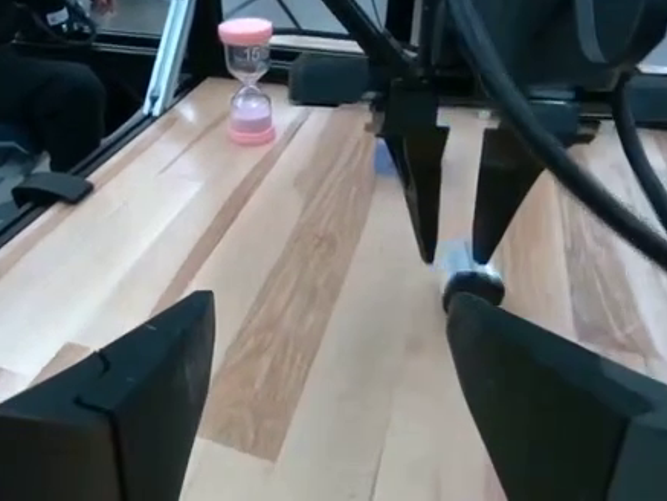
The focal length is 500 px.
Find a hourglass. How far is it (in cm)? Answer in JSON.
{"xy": [248, 83], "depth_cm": 43.0}
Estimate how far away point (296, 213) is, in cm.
36.6
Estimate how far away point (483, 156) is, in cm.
26.4
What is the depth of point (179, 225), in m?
0.357
